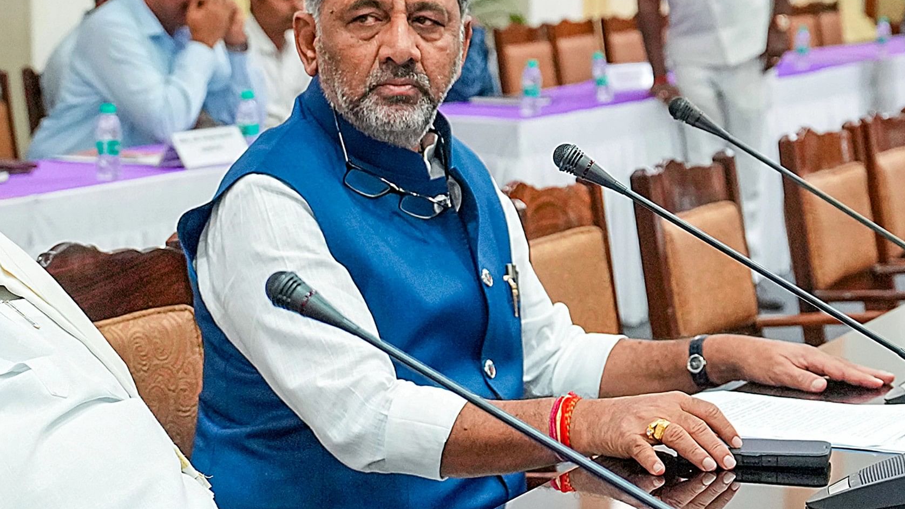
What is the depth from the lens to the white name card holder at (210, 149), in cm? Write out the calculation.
Edges: (174, 150), (249, 143)
Physical size parallel to the image plane ≈ 16.5 cm
Size in the image = √((249 − 174)² + (150 − 143)²) = 75 px
Focal length ≈ 1960 px
Distance = focal length × physical size / size in the image = 1960 × 16.5 / 75 = 431.2 cm
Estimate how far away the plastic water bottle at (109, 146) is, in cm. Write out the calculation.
Edges: (107, 102), (109, 181)
Physical size parallel to the image plane ≈ 16.6 cm
Size in the image = √((109 − 107)² + (181 − 102)²) = 79 px
Distance = focal length × physical size / size in the image = 1960 × 16.6 / 79 = 411.8 cm
